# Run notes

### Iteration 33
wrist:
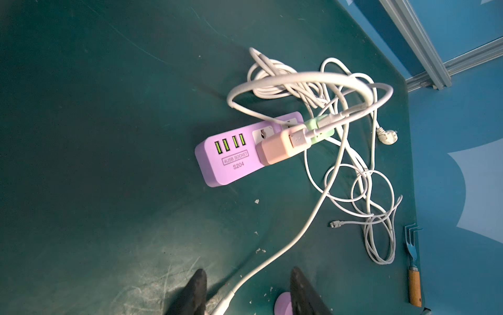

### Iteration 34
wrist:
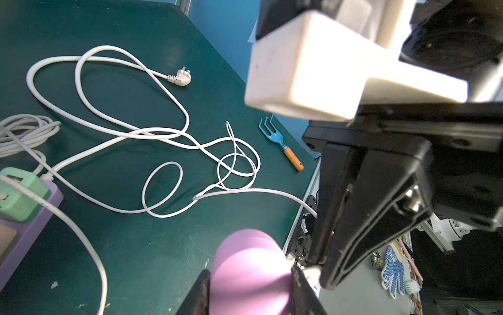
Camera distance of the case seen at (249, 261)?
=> Approximately 3.1 inches.
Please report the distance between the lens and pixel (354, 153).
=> Around 4.1 inches.
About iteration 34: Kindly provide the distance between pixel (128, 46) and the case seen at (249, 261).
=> My estimate is 20.5 inches.
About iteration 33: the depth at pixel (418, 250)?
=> It's roughly 21.8 inches from the lens.
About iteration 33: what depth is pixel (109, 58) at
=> The camera is 6.3 inches from pixel (109, 58).
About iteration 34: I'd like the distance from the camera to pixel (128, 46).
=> Estimated at 15.8 inches.
